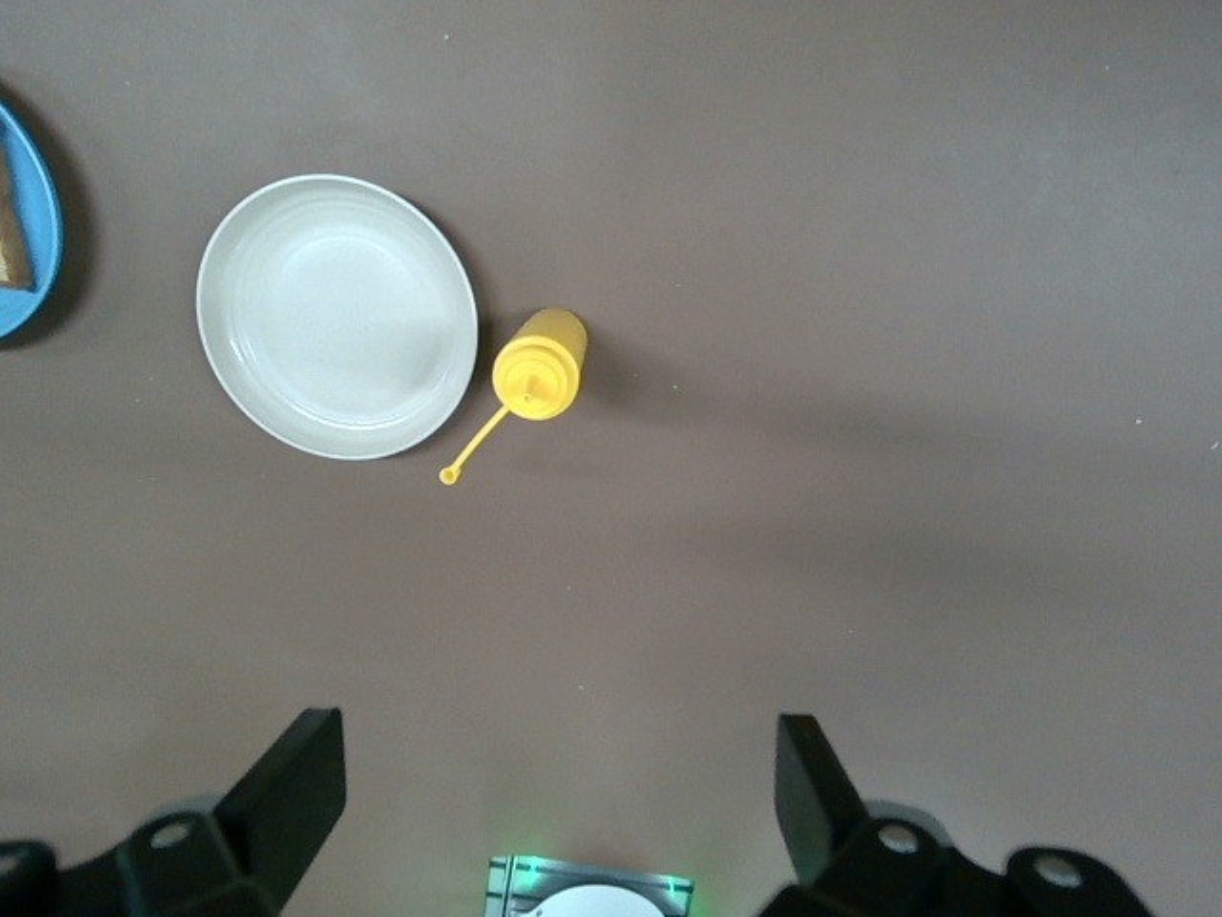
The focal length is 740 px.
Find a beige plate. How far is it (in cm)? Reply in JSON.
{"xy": [335, 316], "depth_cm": 53.5}
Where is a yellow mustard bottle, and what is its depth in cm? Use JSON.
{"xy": [539, 363], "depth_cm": 39.5}
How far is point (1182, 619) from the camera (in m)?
0.61
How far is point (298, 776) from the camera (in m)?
0.13
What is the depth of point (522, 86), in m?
0.49
